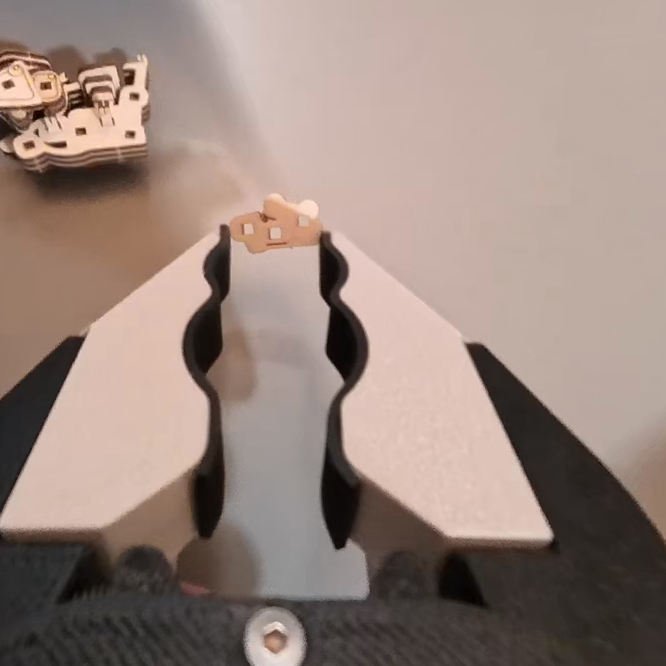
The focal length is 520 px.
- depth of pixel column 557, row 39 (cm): 24.0
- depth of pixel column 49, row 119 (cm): 14.6
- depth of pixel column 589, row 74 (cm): 24.0
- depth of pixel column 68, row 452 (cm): 7.1
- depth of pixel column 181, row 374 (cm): 8.4
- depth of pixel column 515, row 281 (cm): 20.4
